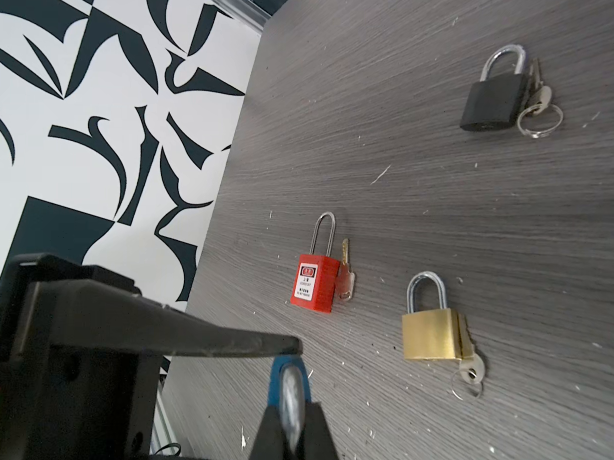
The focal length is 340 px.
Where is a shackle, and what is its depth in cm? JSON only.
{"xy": [419, 277], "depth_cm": 22.7}
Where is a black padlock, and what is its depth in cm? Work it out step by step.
Pixel: (499, 94)
Edge pixels: (477, 82), (526, 98)
Apparent size = sqrt((526 - 477)^2 + (98 - 82)^2) = 52 px
True size: about 3.1 cm
Distance from the camera = focal length * true size / apparent size = 340 * 3.1 / 52 = 20.3 cm
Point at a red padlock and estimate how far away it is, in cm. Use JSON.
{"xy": [312, 294], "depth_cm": 29.4}
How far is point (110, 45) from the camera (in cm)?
61.6
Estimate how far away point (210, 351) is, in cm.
11.3
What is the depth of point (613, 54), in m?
0.173
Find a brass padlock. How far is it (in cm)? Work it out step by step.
Pixel: (436, 337)
Edge pixels: (403, 346), (466, 321)
Apparent size = sqrt((466 - 403)^2 + (346 - 321)^2) = 68 px
True size: about 4.0 cm
Distance from the camera = focal length * true size / apparent size = 340 * 4.0 / 68 = 20.0 cm
